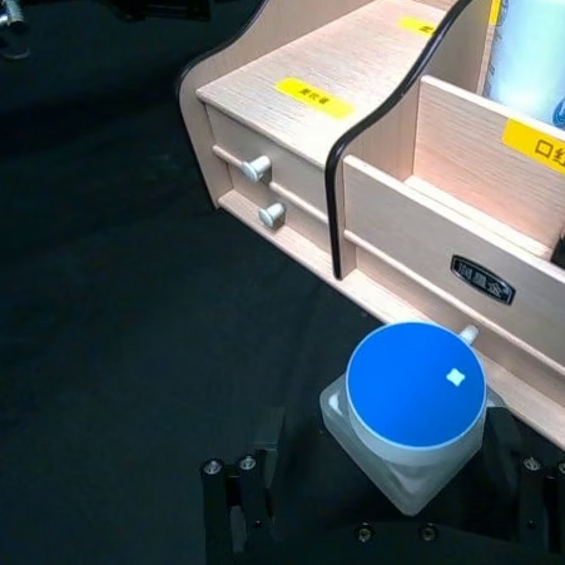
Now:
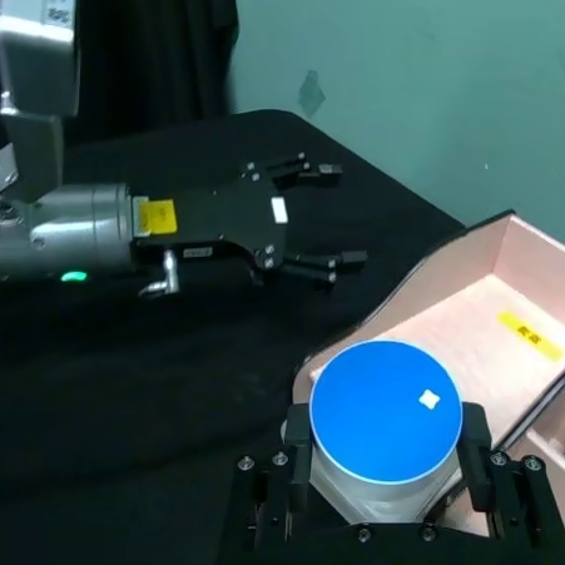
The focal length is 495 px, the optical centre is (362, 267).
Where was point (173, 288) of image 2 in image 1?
[15, 19]
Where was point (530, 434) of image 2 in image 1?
[426, 77]
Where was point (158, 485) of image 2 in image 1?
[76, 256]
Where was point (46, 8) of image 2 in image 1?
out of view
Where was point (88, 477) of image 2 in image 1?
[0, 263]
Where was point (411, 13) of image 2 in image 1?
out of view
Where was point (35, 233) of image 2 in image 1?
out of view
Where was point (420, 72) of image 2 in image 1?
out of view
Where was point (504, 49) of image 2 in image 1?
out of view
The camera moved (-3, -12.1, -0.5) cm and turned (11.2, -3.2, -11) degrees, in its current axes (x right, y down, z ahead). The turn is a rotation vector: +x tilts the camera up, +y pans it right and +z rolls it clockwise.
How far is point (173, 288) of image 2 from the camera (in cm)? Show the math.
Same point in image 1: (15, 19)
Lens distortion: small
Without the rotation = (15, 19) rotated by (-11.2, 3.2, 11) degrees = (119, 85)
Disparity in y = 85 - 288 = -203 px
Pixels from centre = 85 - 267 = -182 px
Depth = (focal length · move down - pixels from centre · move ahead) / disparity = (495 · (-12.1) - (-182) · (-0.5)) / (-203) = (-5989.5 - 91) / (-203) = -6080.5 / (-203) = 30.0 cm
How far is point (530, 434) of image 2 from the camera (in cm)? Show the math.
Same point in image 1: (426, 77)
Lens distortion: small
Without the rotation = (426, 77) rotated by (-11.2, 3.2, 11) degrees = (475, 197)
Disparity in y = 197 - 434 = -237 px
Pixels from centre = 197 - 267 = -70 px
Depth = (focal length · move down - pixels from centre · move ahead) / disparity = (495 · (-12.1) - (-70) · (-0.5)) / (-237) = (-5989.5 - 35) / (-237) = -6024.5 / (-237) = 25.4 cm
